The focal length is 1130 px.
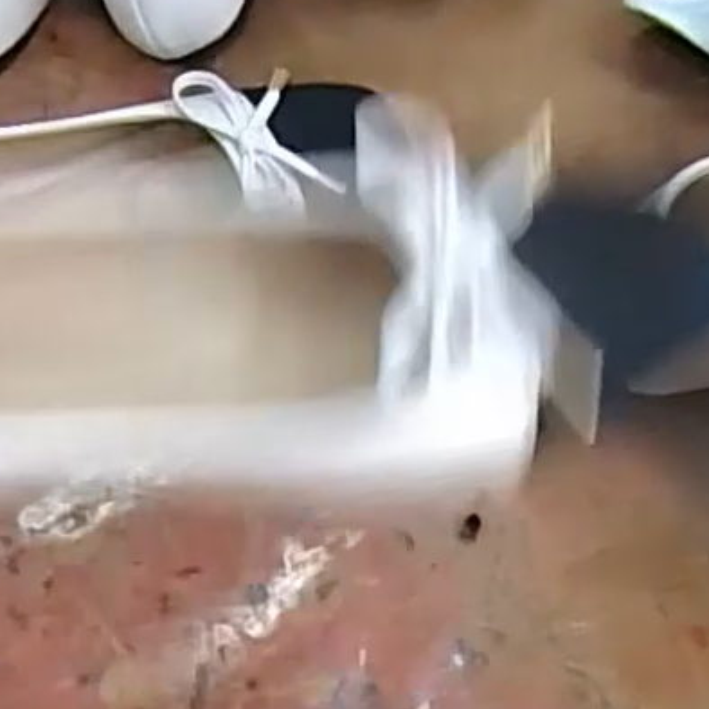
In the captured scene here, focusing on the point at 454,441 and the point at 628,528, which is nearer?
the point at 454,441

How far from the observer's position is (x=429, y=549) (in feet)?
1.273

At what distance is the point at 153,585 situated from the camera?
0.379m

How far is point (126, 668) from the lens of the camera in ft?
1.191

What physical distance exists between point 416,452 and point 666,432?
0.704 feet

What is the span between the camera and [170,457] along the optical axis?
0.757 ft

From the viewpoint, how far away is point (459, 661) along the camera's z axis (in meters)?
0.372

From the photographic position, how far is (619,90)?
1.698 feet

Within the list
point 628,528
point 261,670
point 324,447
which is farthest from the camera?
point 628,528

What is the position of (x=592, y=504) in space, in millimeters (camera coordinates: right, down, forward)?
(83, 53, 407)

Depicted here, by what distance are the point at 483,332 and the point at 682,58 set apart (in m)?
0.330

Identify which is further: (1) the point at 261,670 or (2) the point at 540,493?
(2) the point at 540,493

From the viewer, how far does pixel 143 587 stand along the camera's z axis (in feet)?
1.244

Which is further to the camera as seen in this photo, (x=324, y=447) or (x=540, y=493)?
(x=540, y=493)

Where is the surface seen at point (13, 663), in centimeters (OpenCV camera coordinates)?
(-11.2, 10.1, 36.1)

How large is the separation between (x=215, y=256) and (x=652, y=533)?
0.684 feet

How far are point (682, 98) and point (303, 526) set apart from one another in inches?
10.30

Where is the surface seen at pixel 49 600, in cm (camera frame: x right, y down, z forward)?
(-10.3, 8.3, 37.3)

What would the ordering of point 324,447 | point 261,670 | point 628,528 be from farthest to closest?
point 628,528 > point 261,670 > point 324,447

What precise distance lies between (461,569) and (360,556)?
35mm

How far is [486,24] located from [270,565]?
0.916 feet

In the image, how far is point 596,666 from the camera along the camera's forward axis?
376 millimetres

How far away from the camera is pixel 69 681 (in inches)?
14.15
